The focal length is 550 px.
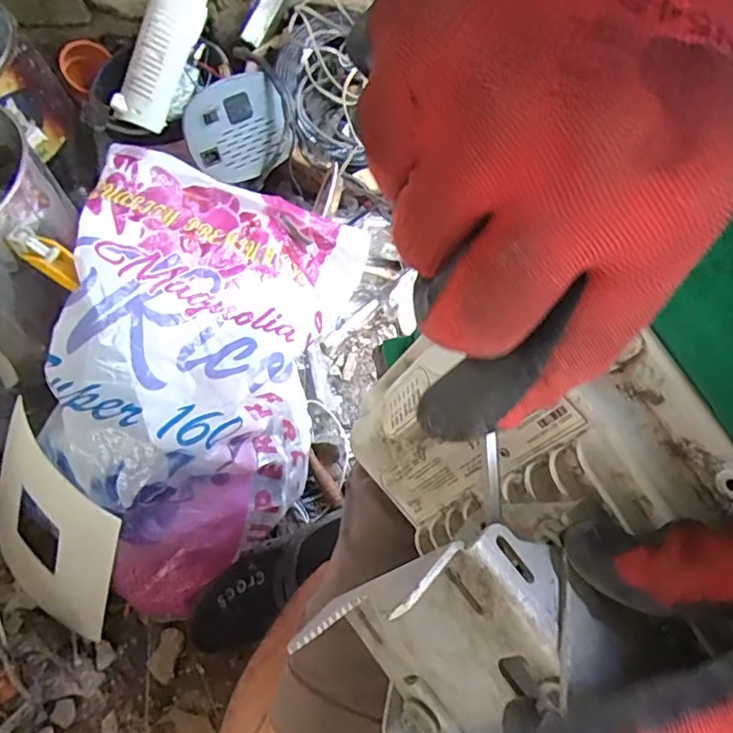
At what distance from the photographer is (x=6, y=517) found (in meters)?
0.730

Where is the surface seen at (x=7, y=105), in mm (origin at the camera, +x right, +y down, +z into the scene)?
(-514, -375, 786)

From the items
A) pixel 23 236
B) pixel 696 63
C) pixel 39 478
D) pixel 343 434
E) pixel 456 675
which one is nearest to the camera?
pixel 696 63

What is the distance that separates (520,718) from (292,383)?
0.682m

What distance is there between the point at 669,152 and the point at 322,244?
704mm

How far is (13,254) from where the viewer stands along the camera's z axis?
1.976 ft

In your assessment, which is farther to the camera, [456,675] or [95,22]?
[95,22]

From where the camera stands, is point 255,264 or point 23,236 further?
point 255,264

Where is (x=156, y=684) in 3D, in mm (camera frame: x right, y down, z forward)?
(-270, 409, 720)

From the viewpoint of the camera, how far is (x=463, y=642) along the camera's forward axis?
0.640 feet

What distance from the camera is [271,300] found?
0.719 m

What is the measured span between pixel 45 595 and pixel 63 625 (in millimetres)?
48

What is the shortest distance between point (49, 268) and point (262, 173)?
418 mm

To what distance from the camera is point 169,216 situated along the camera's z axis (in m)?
0.699

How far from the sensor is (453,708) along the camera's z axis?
21.5 centimetres

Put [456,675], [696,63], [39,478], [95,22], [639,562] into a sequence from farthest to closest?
[95,22]
[39,478]
[456,675]
[639,562]
[696,63]

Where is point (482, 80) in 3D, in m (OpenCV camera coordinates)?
(0.023, -0.057, 0.110)

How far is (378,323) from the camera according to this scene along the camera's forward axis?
96.4 centimetres

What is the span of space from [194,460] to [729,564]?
551 millimetres

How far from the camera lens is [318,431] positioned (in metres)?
0.868

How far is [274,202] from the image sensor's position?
2.459 ft

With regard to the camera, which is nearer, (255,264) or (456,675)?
(456,675)

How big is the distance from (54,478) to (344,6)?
0.871m
